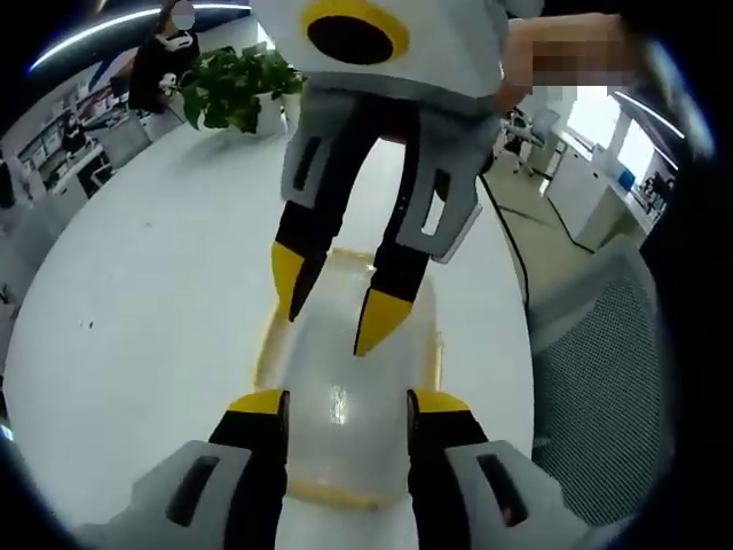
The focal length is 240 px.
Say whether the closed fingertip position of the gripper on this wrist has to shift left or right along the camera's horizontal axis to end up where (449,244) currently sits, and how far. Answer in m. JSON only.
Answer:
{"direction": "right", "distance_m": 0.038}

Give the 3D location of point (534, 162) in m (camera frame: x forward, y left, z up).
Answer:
(2.386, -2.387, 1.570)

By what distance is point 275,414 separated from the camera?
0.270ft

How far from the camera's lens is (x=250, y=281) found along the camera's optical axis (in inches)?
10.16

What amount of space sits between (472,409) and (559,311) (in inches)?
6.70

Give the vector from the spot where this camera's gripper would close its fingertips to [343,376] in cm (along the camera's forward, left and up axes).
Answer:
(8.0, 1.2, -3.8)

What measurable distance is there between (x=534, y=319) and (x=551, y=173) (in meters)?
3.225

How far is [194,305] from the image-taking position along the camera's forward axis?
23.3cm

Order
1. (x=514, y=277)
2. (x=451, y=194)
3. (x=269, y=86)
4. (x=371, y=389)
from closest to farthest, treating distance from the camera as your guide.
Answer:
(x=451, y=194) < (x=371, y=389) < (x=514, y=277) < (x=269, y=86)

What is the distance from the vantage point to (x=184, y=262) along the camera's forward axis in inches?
10.55

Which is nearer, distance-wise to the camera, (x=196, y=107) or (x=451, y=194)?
(x=451, y=194)

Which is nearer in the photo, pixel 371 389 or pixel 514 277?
pixel 371 389

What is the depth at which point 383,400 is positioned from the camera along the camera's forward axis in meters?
0.193

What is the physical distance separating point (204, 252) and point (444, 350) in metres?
0.319

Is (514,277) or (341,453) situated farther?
(514,277)

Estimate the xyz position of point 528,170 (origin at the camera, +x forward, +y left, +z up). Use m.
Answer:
(2.447, -2.285, 1.446)

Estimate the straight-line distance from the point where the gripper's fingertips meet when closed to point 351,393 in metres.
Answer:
0.088

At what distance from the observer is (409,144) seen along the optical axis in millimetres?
89

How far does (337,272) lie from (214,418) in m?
0.205

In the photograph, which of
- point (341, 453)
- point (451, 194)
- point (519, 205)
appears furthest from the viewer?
point (519, 205)

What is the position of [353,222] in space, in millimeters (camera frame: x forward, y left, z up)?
(328, 8, 75)

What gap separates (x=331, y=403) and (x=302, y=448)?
0.160ft

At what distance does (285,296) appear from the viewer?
0.437ft

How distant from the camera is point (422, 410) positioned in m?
0.086

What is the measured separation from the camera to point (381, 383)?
20.3 centimetres

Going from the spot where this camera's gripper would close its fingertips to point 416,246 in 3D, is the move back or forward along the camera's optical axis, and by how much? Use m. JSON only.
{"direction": "back", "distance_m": 0.029}

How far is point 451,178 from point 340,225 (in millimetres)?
61
